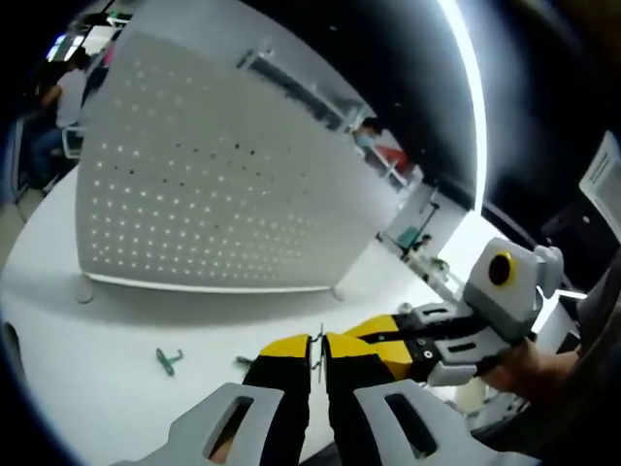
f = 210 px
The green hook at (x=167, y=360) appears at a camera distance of 19cm.
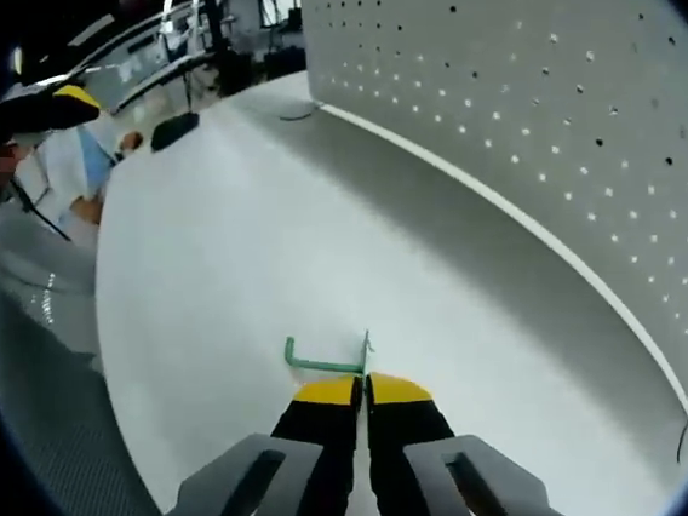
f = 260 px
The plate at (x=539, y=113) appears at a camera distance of 11cm.
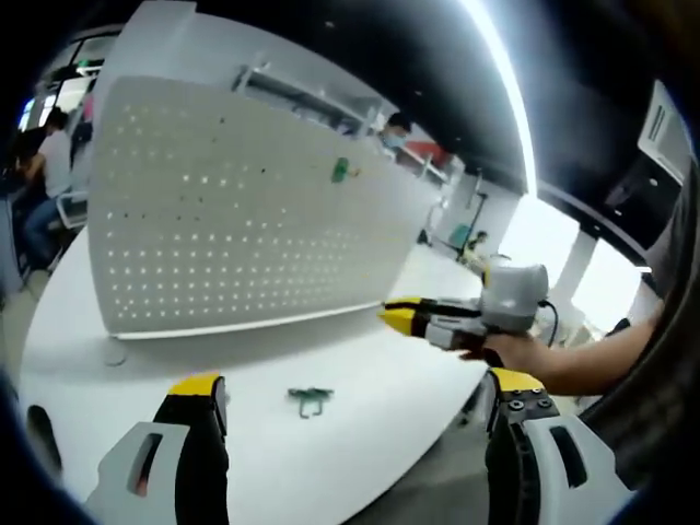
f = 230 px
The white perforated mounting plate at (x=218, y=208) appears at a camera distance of 26cm.
